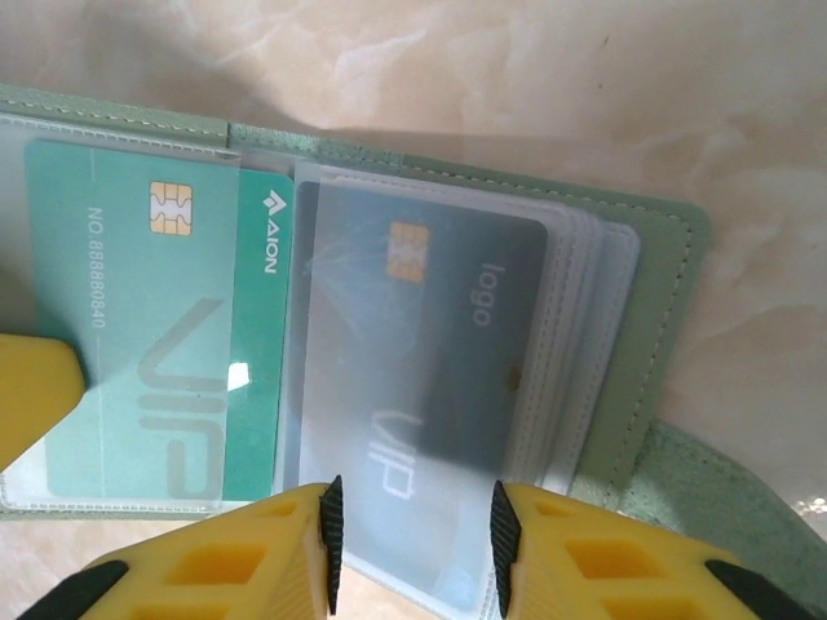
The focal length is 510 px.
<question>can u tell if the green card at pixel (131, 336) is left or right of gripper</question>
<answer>Left</answer>
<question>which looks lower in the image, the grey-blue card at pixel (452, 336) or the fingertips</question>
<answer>The fingertips</answer>
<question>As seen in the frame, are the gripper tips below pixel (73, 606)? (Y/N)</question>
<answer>N</answer>
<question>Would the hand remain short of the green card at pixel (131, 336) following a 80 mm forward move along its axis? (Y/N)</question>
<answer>N</answer>
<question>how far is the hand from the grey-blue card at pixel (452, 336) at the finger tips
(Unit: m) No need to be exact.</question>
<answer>0.03 m</answer>
